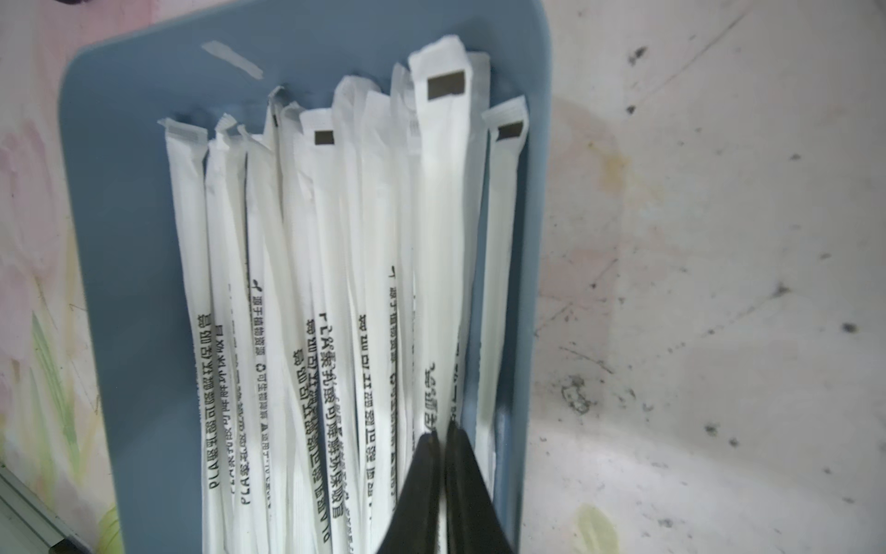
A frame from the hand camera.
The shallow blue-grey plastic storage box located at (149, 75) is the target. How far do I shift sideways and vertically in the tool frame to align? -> 0.117 m to the left and 0.098 m up.
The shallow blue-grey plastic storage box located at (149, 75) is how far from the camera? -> 0.124 m.
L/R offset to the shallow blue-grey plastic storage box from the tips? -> 0.117 m to the left.
